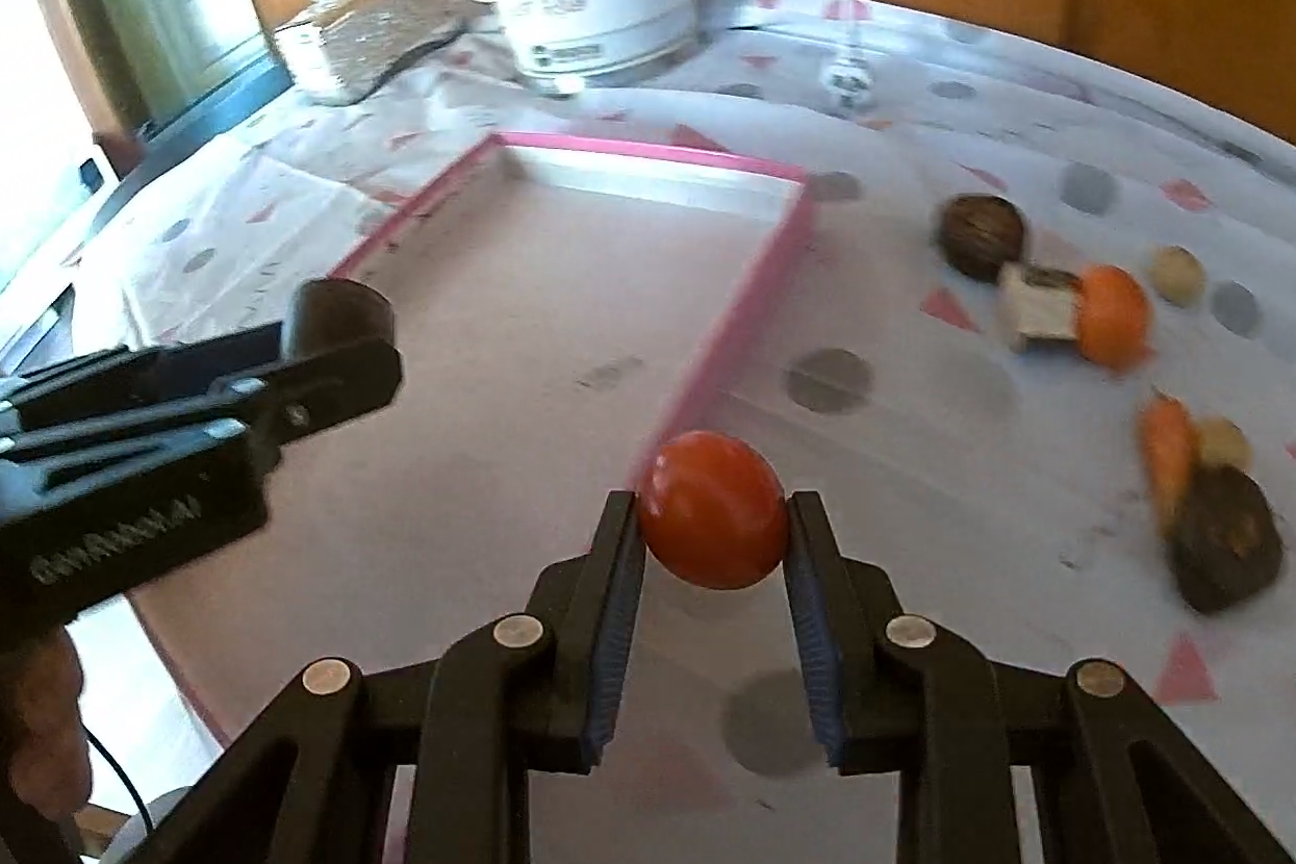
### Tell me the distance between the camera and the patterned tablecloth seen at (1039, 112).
Around 0.347 metres.

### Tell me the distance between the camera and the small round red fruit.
Around 0.107 metres.

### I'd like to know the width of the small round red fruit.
Looks like 0.026 metres.

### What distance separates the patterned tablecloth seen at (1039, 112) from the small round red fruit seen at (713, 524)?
They're about 0.360 metres apart.

